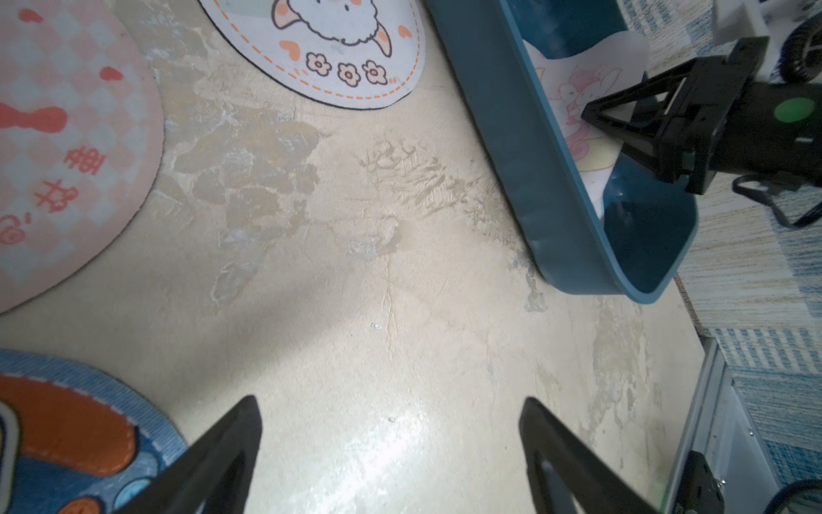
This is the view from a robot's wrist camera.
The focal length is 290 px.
Would nudging the camera rightward bring the pink bunny coaster at x=578, y=79 closer to the middle of the view?
yes
Which way should the wrist camera pan, left or right, to bring the pink bunny coaster at x=578, y=79 to the middle of the image?
right
